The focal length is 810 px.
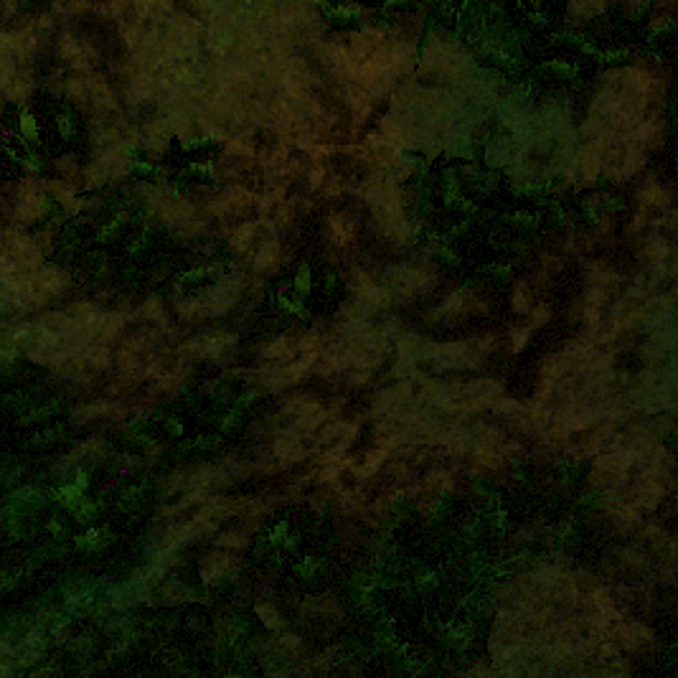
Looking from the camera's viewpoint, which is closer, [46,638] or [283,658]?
[283,658]

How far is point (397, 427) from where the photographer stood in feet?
17.8

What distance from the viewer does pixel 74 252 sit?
264 inches

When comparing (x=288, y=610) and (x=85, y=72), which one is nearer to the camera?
(x=288, y=610)

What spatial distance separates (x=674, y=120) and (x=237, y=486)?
4.26 m

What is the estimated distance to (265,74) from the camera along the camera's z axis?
6.79 m

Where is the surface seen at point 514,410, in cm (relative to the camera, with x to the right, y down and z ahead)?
(119, 47, 536)

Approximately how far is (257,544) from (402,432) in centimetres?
126

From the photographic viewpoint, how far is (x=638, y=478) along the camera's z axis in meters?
4.69

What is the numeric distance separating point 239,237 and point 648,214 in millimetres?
3283

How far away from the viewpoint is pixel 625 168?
612 cm

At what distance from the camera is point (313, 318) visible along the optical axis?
6.41 m

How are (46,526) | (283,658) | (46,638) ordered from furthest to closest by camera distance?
(46,526) > (46,638) > (283,658)

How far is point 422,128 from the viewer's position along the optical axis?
6.67 meters

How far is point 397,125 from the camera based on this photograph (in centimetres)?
672

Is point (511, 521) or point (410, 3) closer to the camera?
point (511, 521)

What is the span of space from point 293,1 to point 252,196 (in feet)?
5.45

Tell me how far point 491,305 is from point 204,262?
238 centimetres

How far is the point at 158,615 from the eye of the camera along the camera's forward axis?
443 cm

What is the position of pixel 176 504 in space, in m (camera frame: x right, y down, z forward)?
(-0.95, 0.99, 5.17)

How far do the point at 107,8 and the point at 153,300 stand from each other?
96.2 inches

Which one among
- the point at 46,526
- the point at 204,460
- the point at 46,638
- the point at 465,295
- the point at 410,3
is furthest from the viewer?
the point at 410,3

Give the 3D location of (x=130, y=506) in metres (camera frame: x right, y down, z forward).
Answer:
(-1.18, 0.97, 5.00)
